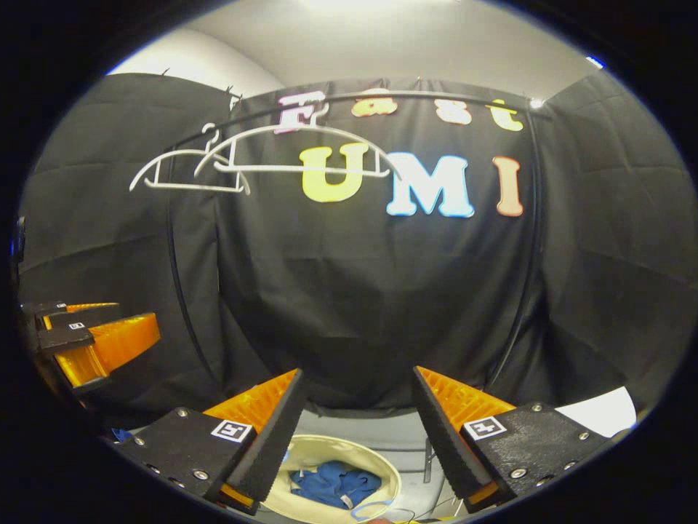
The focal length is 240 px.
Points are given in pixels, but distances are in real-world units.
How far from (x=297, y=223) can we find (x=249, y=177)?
37.3cm

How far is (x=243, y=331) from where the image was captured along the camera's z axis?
3.272 ft

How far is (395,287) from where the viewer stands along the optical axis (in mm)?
877

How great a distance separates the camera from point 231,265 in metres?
0.988

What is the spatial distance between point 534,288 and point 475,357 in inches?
18.27

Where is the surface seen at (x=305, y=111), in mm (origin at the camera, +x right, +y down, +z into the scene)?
(-228, -863, 938)

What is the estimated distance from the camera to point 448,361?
35.98 inches

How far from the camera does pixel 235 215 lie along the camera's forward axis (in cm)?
96.9

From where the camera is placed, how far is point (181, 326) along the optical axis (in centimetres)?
71.3

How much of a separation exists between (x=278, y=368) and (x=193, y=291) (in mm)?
563

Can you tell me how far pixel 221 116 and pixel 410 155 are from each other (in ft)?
3.600

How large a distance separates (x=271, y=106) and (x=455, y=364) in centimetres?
177.9

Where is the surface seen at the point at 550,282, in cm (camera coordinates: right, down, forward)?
(81.2, 8.9, 67.7)

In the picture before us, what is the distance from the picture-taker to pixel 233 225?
98.1cm

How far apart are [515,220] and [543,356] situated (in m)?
0.738

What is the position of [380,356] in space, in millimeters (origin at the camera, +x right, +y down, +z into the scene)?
(133, 461, 918)

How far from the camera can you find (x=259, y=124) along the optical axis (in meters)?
0.970

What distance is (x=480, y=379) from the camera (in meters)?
0.963
